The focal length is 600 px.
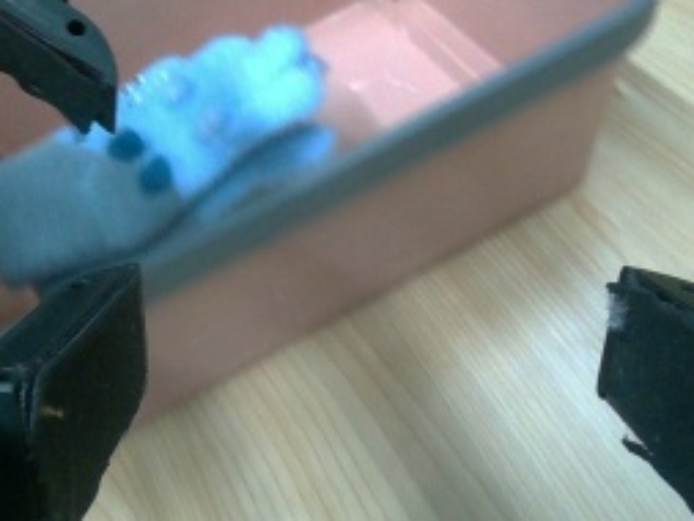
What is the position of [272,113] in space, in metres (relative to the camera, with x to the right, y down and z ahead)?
(-0.027, -0.053, 0.216)

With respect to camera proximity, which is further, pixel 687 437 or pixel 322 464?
pixel 322 464

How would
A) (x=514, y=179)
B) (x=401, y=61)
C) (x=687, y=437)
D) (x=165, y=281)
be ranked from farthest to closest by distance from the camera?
1. (x=401, y=61)
2. (x=514, y=179)
3. (x=165, y=281)
4. (x=687, y=437)

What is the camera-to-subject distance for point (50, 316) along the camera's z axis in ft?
0.220

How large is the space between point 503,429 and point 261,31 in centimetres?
24.0

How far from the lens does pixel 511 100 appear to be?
6.90 inches

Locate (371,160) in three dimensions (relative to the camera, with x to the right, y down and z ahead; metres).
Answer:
(0.007, -0.028, 0.167)

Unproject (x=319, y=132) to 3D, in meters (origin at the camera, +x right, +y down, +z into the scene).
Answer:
(-0.011, -0.048, 0.223)

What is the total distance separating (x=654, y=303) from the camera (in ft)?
0.276

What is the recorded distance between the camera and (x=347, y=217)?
7.32 inches

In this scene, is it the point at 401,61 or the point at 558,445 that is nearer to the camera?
the point at 558,445

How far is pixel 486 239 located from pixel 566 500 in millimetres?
103

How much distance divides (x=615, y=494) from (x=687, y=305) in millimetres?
132

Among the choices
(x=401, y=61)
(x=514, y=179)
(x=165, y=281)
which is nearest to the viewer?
(x=165, y=281)

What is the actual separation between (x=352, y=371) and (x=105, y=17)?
206mm

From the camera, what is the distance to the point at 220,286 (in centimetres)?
18.0

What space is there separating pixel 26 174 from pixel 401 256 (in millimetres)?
135

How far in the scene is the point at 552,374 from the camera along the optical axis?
212mm

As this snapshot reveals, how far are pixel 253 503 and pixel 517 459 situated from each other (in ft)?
0.296

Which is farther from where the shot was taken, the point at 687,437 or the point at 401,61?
the point at 401,61

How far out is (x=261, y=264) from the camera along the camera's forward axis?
0.182 meters

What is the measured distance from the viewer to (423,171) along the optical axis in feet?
0.617

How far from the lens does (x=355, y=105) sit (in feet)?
0.977
